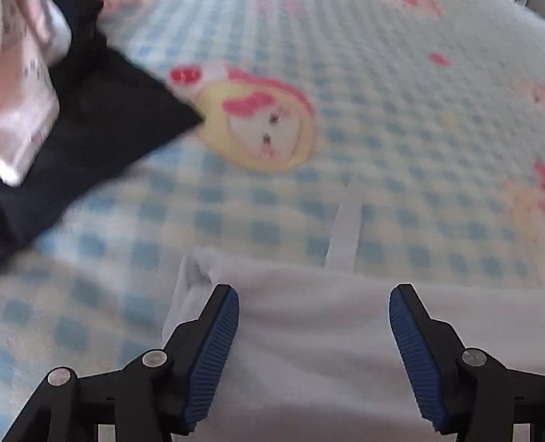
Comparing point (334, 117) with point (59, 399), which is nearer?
point (59, 399)

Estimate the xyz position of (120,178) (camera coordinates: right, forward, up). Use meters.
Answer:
(-0.094, 0.195, 0.025)

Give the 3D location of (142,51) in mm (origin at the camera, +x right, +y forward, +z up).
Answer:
(-135, 296, 166)

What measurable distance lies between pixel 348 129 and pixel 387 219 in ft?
0.318

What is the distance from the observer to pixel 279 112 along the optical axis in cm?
26.6

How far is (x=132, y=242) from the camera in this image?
168mm

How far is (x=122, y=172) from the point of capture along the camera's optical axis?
19.8cm

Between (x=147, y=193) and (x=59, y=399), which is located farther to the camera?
(x=147, y=193)

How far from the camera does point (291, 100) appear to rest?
0.280m

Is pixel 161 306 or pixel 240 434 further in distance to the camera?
pixel 161 306

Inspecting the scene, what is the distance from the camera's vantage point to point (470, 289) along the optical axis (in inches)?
6.48

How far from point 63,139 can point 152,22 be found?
0.794ft

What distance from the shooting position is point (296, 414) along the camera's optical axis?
0.118 metres

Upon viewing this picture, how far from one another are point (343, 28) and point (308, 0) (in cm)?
10.1

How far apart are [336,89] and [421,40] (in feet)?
0.896

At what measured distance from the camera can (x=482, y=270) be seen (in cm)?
19.4

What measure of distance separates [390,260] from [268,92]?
0.176 m

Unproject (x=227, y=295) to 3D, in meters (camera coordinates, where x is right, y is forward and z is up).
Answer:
(-0.015, 0.111, -0.025)

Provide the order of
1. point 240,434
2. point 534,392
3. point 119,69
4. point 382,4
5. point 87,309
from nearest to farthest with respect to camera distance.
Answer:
point 534,392 < point 240,434 < point 87,309 < point 119,69 < point 382,4

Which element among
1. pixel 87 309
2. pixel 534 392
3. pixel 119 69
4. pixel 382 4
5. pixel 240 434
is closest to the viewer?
pixel 534 392

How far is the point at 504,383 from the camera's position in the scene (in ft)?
0.191

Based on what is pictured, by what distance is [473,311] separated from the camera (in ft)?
0.510
